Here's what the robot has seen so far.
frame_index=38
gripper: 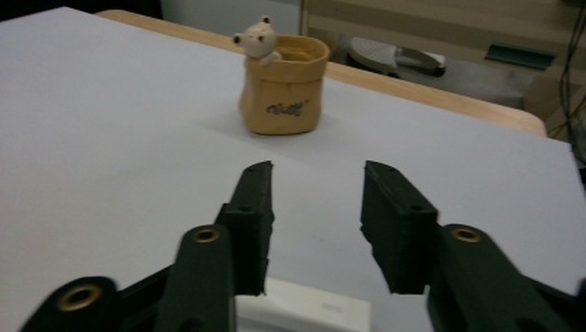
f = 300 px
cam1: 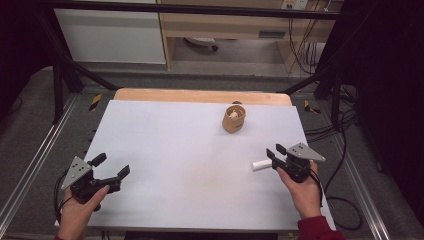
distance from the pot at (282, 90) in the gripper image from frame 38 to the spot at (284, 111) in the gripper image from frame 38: 2.1 cm
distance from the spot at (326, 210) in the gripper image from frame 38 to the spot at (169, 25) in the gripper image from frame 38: 52.7 cm
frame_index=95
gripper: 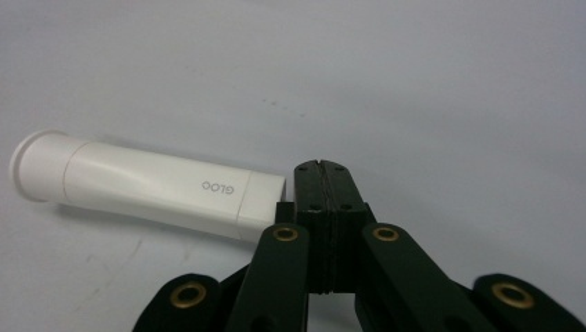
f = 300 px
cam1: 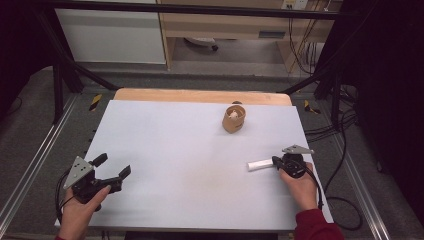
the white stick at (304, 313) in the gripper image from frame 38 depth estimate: 15.7 cm
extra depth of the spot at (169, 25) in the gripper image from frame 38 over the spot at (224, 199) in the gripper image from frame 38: 33.9 cm
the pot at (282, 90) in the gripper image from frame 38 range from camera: 26.2 cm
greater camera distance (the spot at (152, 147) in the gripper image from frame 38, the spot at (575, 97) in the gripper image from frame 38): the spot at (575, 97) in the gripper image from frame 38
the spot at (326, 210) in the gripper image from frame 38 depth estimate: 23.0 cm
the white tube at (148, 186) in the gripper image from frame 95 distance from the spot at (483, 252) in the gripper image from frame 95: 11.7 cm
